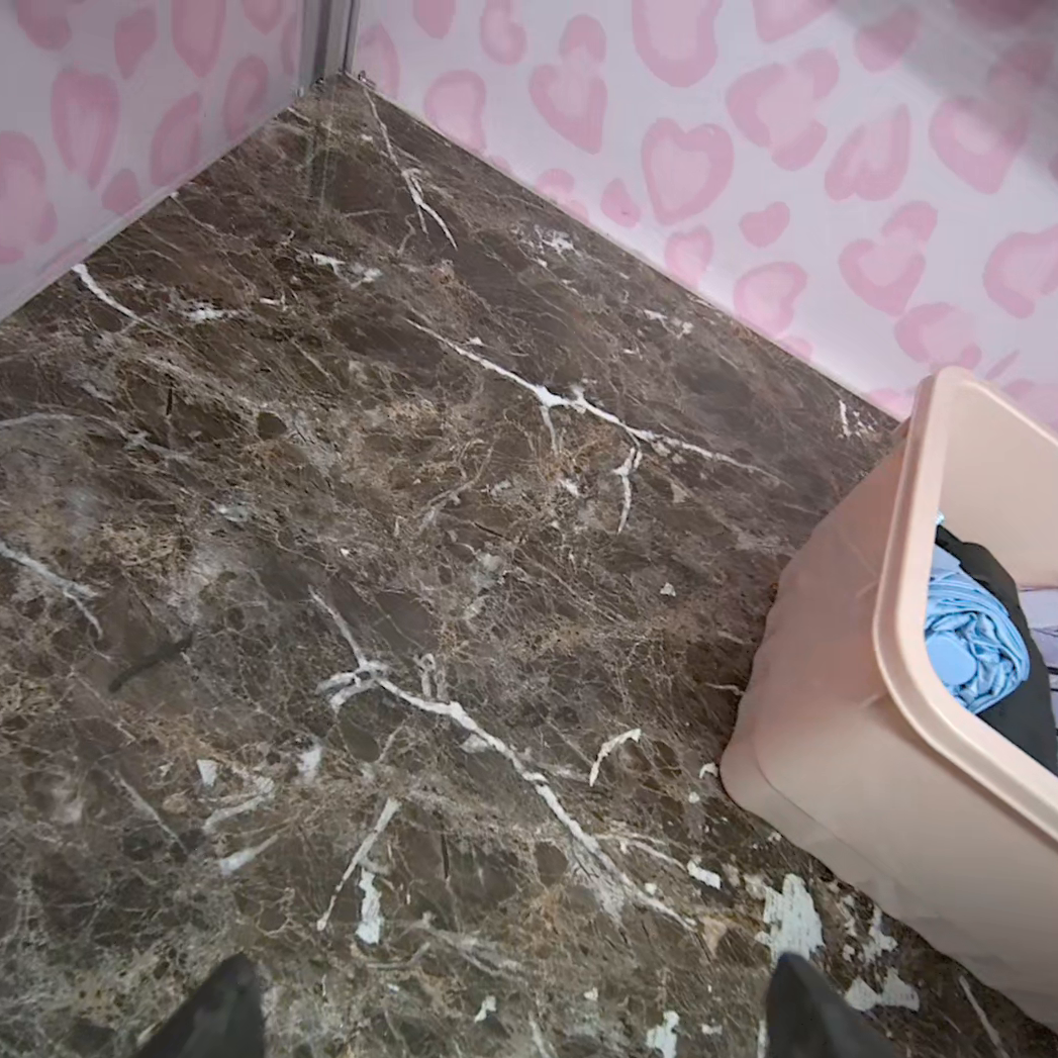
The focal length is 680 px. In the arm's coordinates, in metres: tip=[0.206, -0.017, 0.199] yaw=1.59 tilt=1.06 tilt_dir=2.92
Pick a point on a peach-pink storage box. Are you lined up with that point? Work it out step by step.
Peach-pink storage box: pixel (1033, 841)
Going straight down, the gripper lands at: (309, 1025)
Gap right in the image ≈ 0.226 m
Gap up in the image ≈ 0.051 m
Image right, in the arm's axes = (cos(yaw), sin(yaw)) = (cos(1.59), sin(1.59)) = (-0.019, 1.000)
Image up, in the arm's axes = (-sin(yaw), cos(yaw)) = (-1.000, -0.019)
Move = gap right · image right + gap up · image up = 0.226 · (-0.019, 1.000) + 0.051 · (-1.000, -0.019) = (-0.055, 0.225) m
Goal = tip + move = (0.206, -0.017) + (-0.055, 0.225) = (0.151, 0.208) m
Distance to move = √((-0.055)² + 0.225²) = 0.232 m
Lined up (within 0.02 m)? 0.232 ≥ 0.02, so no
